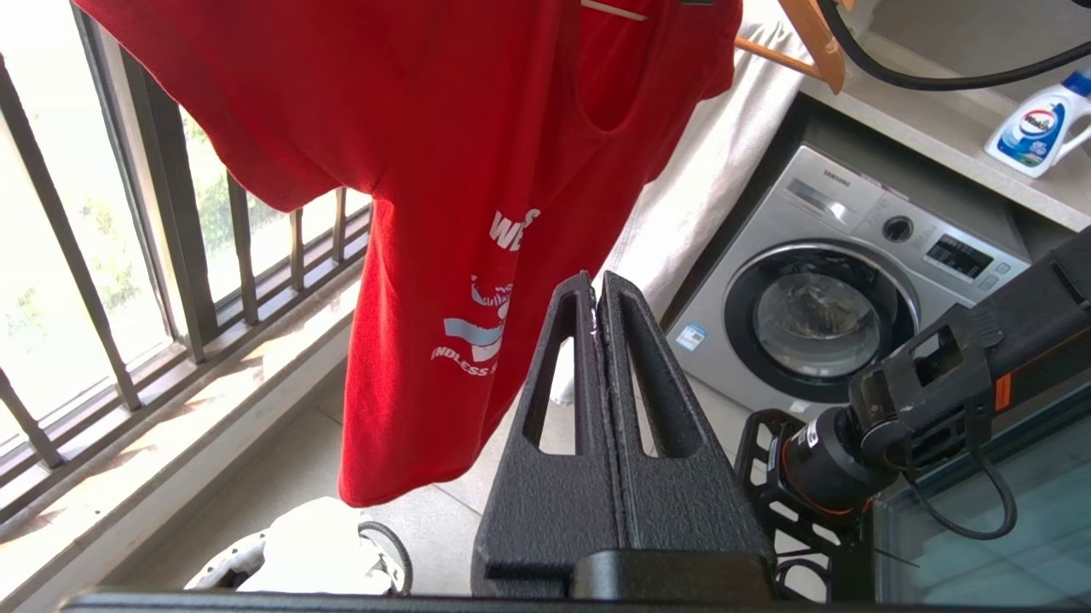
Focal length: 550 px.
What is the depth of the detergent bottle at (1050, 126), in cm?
122.1
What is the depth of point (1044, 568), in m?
1.223
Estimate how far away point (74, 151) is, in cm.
74.2
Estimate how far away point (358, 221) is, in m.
1.342
